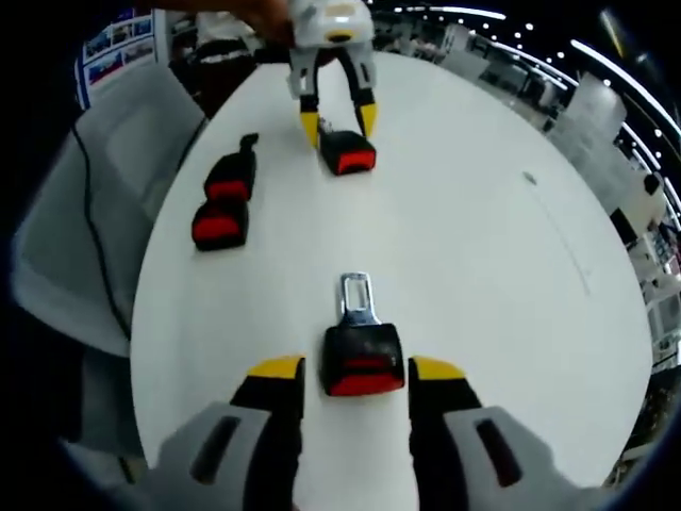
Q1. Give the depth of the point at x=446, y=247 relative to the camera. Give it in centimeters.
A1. 20.2 centimeters

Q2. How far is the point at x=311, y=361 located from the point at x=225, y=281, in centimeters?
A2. 9.5 centimeters

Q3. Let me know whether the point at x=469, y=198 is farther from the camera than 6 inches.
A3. yes

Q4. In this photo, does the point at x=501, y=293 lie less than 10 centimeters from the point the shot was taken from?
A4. no

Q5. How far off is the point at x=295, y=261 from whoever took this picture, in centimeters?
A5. 18.1 centimeters

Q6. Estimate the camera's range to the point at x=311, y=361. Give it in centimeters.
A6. 14.2 centimeters

